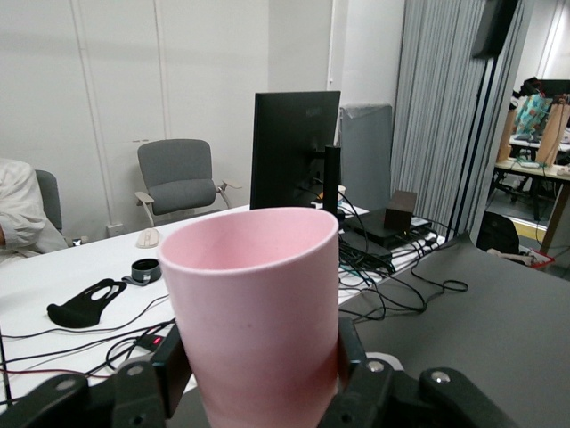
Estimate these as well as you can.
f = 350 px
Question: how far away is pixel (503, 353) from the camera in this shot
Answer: Approximately 66.8 centimeters.

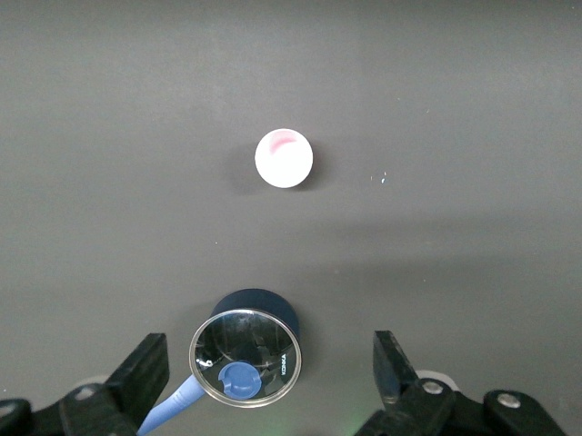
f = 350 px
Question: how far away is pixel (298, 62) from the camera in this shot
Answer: Approximately 51.3 centimeters.

